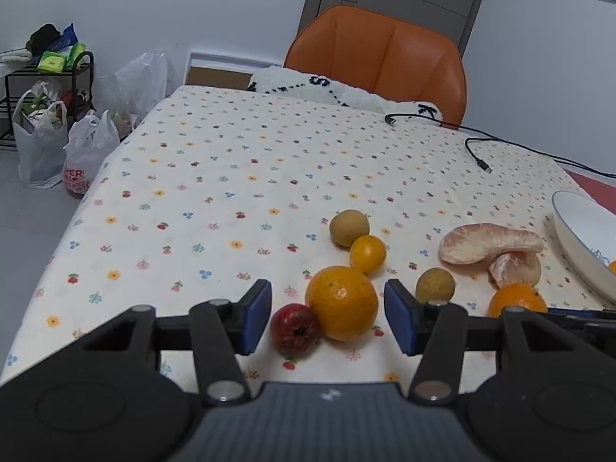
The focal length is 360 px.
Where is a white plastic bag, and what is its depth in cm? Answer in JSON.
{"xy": [81, 166], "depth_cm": 113.2}
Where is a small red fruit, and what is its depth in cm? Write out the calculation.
Pixel: (294, 329)
Edge pixels: (271, 340), (317, 322)
Size in the image = √((317 − 271)² + (340 − 322)²) = 49 px
Physical size ≈ 2.4 cm
Depth = focal length × physical size / size in the image = 360 × 2.4 / 49 = 17.6 cm
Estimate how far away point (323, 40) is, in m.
0.857
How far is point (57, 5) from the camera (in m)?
1.156
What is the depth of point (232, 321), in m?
0.106
